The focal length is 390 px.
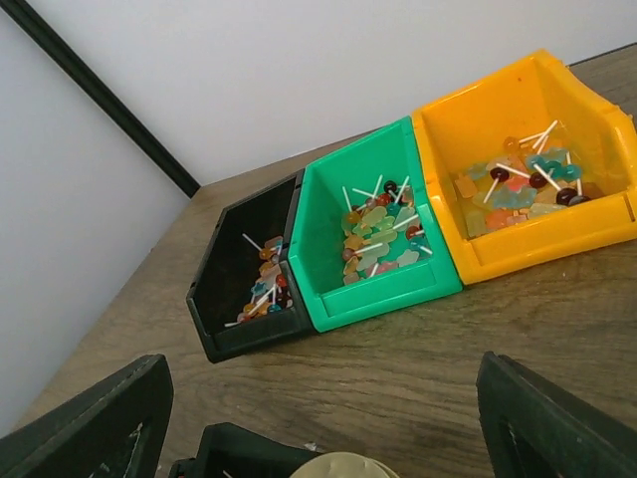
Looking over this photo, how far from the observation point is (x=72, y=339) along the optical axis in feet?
2.256

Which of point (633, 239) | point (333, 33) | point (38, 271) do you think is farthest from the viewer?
point (38, 271)

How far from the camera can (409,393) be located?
268mm

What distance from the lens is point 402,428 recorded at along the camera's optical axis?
0.254 m

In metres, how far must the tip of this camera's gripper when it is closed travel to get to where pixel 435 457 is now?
0.181

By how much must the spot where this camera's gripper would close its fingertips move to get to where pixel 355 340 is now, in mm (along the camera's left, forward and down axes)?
(-31, 232, 51)

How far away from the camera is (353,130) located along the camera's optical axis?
0.631 meters

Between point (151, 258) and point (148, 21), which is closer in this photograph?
point (148, 21)

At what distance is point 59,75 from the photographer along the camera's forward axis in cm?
72.4

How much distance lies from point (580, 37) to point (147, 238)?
2.596 feet

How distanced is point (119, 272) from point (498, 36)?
2.444 feet

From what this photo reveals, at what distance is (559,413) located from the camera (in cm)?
6.5

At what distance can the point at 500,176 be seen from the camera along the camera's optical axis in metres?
0.345

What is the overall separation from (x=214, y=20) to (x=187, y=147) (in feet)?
0.999

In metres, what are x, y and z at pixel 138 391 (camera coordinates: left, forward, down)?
(0.037, 0.081, 0.032)

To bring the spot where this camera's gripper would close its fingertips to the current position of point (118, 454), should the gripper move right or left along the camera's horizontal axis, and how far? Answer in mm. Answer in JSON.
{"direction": "left", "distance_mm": 42}

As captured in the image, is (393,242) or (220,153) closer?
(393,242)

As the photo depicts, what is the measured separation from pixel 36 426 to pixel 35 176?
775 millimetres

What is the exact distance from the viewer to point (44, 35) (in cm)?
69.4

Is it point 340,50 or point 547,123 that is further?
point 340,50

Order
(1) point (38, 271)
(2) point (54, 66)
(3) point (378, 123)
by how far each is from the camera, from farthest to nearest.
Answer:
(2) point (54, 66), (1) point (38, 271), (3) point (378, 123)

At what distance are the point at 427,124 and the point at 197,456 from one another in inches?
12.81

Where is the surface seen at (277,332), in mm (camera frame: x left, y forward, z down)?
(34, 336, 81)

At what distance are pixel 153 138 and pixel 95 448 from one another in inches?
34.04

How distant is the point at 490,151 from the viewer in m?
0.377

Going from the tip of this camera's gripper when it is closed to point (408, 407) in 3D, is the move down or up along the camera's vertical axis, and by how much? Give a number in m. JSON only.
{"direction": "down", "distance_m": 0.080}

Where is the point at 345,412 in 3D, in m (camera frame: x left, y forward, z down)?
(-0.022, 0.285, 0.128)
